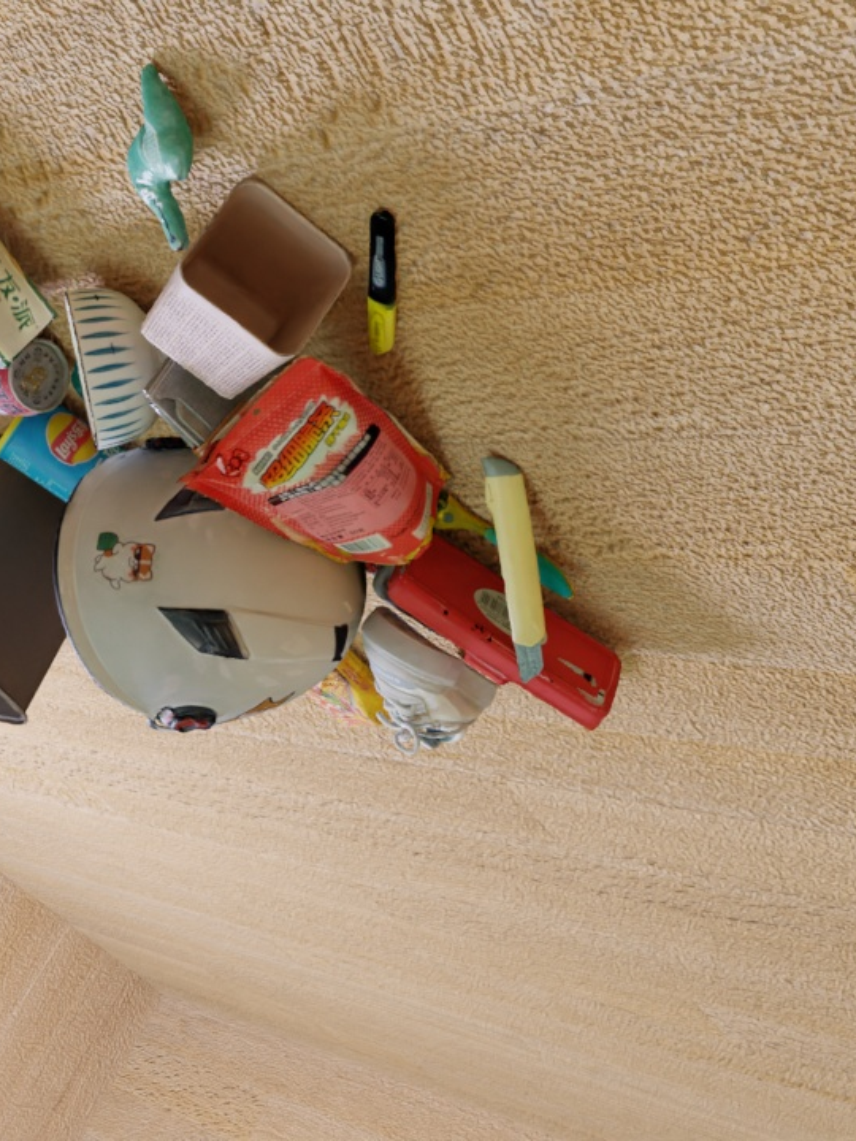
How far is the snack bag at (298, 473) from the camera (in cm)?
99.3
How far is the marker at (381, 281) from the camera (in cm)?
91.2
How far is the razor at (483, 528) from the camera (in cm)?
109.3
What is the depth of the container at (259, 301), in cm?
93.3
